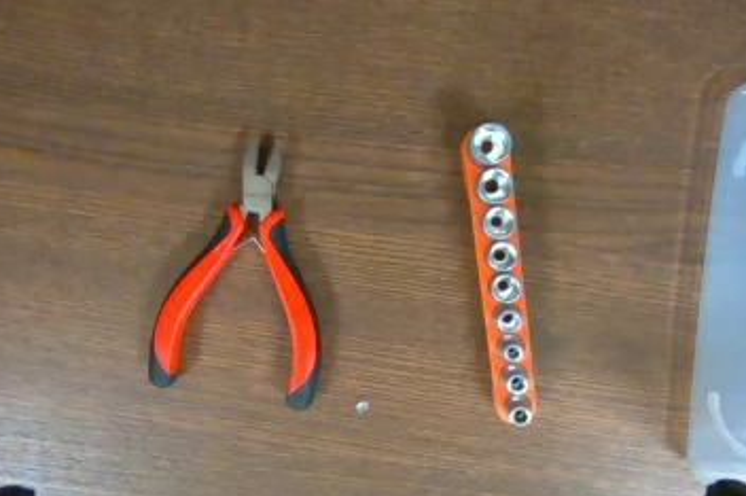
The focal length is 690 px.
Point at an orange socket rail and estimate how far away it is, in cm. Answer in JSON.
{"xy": [488, 145], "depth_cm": 26.8}
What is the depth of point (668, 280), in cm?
28.6
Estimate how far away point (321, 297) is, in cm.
29.1
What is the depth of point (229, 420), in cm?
29.6
